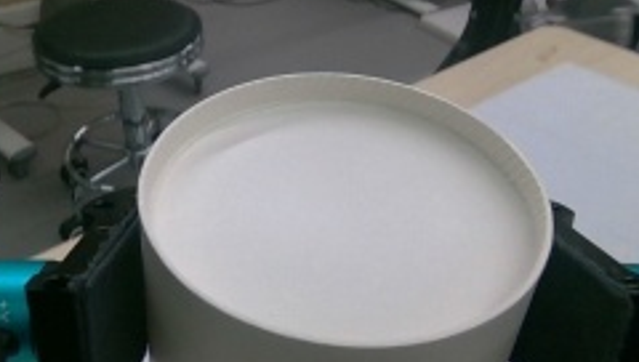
Is pixel column 485, row 43 or is pixel column 358, row 65 the farther one from the camera?
(1) pixel column 485, row 43
(2) pixel column 358, row 65
2
What's the depth to pixel column 589, row 73?
(1) 0.55 m
(2) 0.26 m
1
please estimate depth for pixel column 400, row 9
(1) 4.37 m
(2) 2.26 m
2
what's the real distance pixel column 35, row 1 to pixel column 358, row 65
(1) 0.58 m
(2) 1.94 m
(3) 0.86 m
(4) 1.29 m
4
From this vantage point, how far off is pixel column 448, row 70?
(1) 0.58 m
(2) 2.08 m
(3) 1.10 m
1
Pixel column 86, row 342 is how far from the camera?
(1) 0.03 m
(2) 0.07 m
2
What depth does the camera see pixel column 35, row 1 at?
(1) 1.27 m
(2) 2.19 m
(3) 0.74 m
2
I want to know how far pixel column 485, row 43 is from pixel column 448, row 70.
(1) 0.87 m
(2) 1.60 m
1
